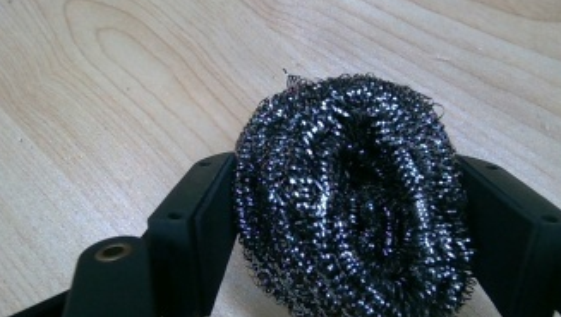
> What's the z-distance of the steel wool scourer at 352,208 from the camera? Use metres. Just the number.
0.080
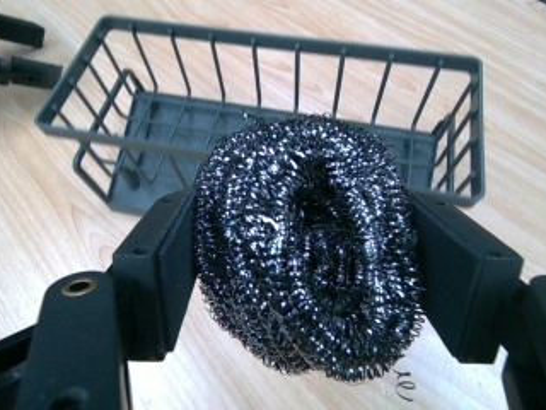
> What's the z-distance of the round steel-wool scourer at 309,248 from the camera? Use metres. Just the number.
0.084
